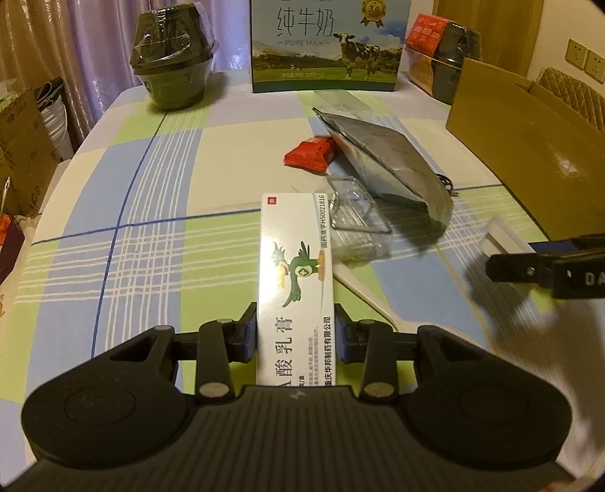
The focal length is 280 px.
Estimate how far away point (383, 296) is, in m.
0.197
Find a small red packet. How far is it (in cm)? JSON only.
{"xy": [314, 154], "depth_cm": 27.8}
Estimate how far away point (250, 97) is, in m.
0.414
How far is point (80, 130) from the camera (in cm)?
104.9
